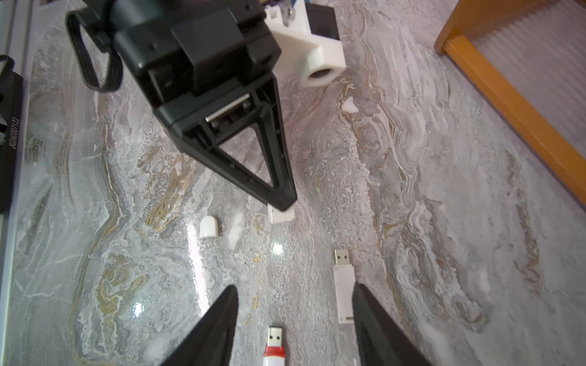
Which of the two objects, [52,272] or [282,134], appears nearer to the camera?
[282,134]

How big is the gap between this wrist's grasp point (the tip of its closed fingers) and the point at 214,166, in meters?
0.075

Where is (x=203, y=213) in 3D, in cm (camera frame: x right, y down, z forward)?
(-9.2, 3.3, 21.1)

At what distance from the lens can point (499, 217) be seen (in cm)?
18.8

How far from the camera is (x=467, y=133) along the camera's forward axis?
0.216m

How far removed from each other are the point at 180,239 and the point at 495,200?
304 millimetres

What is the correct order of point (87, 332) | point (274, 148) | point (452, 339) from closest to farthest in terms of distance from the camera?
point (274, 148), point (452, 339), point (87, 332)

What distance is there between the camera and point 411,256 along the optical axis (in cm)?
18.3

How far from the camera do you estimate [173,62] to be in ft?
0.304

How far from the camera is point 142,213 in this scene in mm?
216

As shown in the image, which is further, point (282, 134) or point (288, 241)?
point (288, 241)

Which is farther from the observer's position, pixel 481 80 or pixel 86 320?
pixel 481 80

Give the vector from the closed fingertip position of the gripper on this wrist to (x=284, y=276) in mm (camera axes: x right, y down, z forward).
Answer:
(-8, 31, 91)

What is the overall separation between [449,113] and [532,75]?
103 millimetres

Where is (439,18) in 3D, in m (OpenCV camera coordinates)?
(0.191, -0.197, 0.269)

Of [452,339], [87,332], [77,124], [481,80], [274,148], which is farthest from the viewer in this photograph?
[77,124]

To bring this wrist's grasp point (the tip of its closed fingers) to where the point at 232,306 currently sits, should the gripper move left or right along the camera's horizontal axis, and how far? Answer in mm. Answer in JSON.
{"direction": "left", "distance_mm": 26}

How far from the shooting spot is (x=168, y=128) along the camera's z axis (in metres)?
0.102

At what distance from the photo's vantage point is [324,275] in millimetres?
184

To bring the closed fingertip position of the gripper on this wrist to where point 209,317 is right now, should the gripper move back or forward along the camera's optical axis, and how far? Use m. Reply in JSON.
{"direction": "back", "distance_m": 0.023}

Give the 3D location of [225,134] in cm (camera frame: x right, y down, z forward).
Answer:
(-3.9, -2.5, 11.8)

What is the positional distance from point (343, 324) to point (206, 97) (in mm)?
187

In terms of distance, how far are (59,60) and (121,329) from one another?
0.362 meters

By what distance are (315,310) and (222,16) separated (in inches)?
7.91

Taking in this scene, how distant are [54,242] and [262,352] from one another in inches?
9.40

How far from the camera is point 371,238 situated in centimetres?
19.0

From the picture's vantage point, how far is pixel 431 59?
0.817 ft
